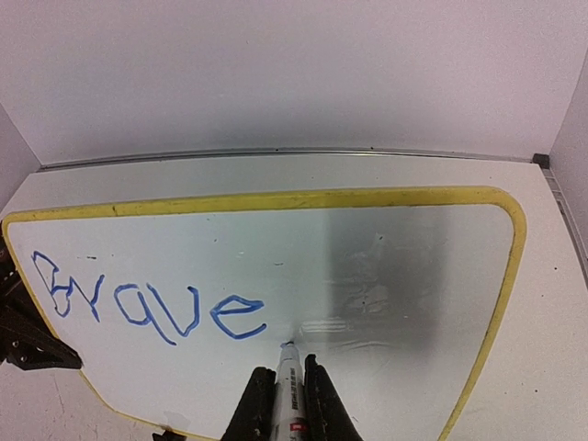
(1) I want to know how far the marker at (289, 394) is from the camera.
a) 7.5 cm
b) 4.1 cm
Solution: a) 7.5 cm
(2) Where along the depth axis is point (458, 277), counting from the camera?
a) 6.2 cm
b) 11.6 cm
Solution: b) 11.6 cm
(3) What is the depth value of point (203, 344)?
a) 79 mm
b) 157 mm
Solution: b) 157 mm
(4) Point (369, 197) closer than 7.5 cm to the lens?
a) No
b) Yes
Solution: a) No
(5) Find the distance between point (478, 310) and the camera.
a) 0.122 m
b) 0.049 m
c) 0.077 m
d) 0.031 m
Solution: a) 0.122 m
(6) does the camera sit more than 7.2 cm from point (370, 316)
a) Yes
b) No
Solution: a) Yes
